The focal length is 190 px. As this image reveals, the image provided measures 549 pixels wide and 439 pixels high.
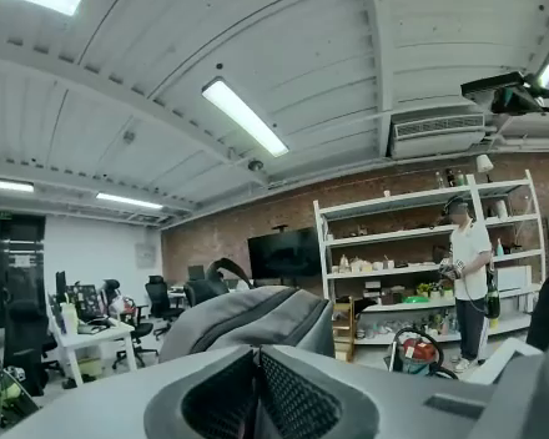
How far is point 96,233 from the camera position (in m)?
3.27

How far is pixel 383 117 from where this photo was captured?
204.2cm

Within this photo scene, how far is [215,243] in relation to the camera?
4128mm

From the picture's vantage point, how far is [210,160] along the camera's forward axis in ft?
9.69

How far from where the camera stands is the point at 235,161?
9.080 feet

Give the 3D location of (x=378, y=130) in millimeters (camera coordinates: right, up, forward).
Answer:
(1463, 1290, 2493)

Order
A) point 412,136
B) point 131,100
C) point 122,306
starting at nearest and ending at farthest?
point 131,100 → point 122,306 → point 412,136

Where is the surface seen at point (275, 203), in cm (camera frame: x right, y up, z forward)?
(1.4, 30.4, 369.0)

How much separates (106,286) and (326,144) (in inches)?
150.47

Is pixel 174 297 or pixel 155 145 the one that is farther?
pixel 174 297

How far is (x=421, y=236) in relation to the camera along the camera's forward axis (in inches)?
96.71

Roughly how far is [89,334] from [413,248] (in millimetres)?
3939

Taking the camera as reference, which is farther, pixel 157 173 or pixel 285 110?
pixel 157 173

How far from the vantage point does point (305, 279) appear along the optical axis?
3.10m

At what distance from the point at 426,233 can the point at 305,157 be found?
219.5 cm

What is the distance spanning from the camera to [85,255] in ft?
9.63

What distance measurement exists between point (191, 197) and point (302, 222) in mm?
2648

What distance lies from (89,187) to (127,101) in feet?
6.92

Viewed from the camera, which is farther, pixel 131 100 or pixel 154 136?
pixel 154 136

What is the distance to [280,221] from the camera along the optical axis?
3565 mm

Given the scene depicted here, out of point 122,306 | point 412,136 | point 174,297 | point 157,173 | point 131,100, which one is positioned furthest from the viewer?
point 174,297

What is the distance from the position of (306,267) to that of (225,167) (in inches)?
84.02

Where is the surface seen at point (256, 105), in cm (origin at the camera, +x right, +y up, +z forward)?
(-17.9, 128.0, 201.3)
